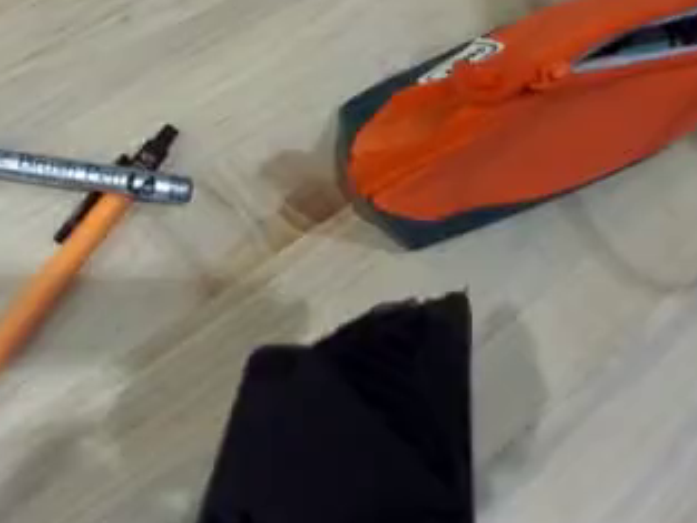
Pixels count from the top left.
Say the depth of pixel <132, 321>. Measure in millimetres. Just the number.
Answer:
347
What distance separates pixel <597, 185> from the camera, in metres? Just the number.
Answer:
0.417
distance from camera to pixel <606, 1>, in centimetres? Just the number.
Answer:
33.4
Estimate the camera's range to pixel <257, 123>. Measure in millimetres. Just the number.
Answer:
370
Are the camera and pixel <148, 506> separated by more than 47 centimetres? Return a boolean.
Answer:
false
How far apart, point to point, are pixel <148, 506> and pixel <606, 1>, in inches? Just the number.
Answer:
11.1
